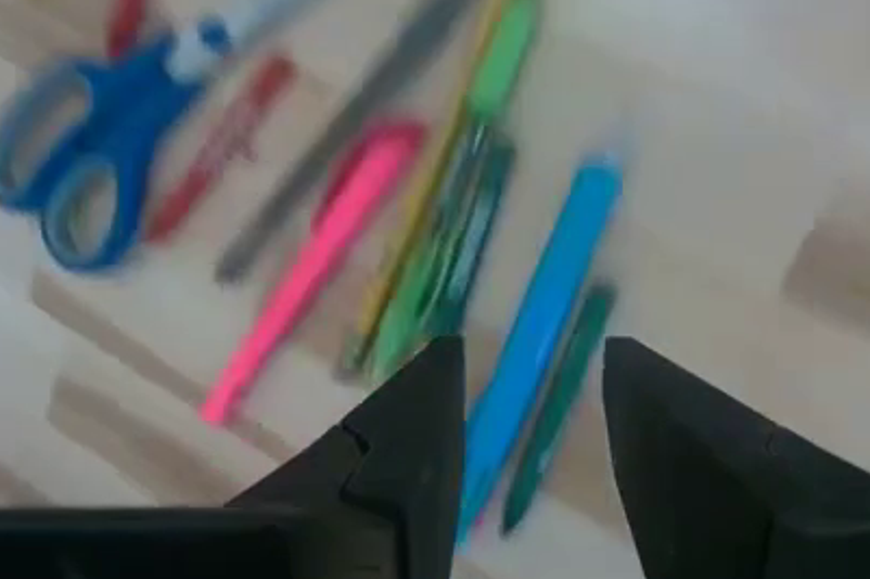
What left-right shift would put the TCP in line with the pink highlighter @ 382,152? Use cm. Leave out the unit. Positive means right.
-3.8
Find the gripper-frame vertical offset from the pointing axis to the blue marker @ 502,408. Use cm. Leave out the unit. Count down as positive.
7.0
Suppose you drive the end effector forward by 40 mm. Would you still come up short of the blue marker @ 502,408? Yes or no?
yes
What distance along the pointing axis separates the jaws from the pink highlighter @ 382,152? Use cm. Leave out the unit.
12.8
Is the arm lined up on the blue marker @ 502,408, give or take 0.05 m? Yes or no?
no
